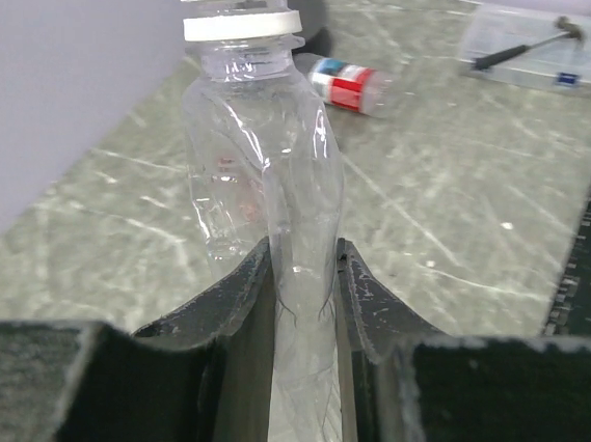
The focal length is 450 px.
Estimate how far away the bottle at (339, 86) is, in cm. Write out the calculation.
Actual span ≈ 6.5 cm
Opposite edges: (335, 105), (346, 63)
Apparent span = sqrt((346 - 335)^2 + (105 - 63)^2) = 43 px
Depth = focal length * actual span / apparent span = 450 * 6.5 / 43 = 68.0 cm
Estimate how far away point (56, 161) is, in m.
0.69
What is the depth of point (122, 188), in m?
0.67
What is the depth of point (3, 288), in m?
0.59
